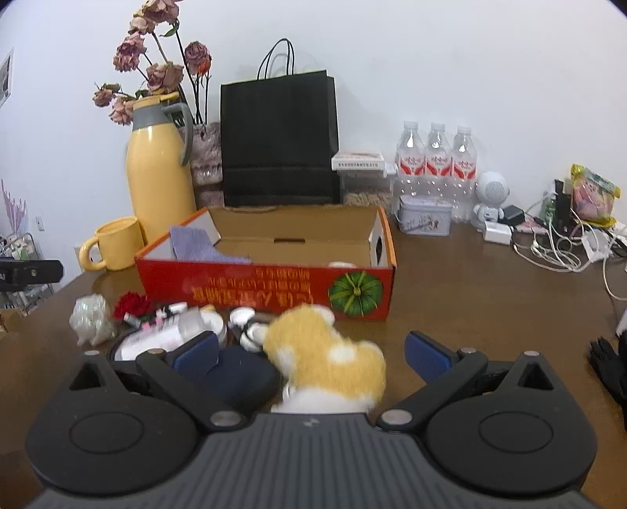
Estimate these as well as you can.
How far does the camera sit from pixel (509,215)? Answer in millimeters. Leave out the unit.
571
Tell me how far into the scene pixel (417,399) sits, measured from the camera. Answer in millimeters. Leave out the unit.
63
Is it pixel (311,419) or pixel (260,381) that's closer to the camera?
pixel (311,419)
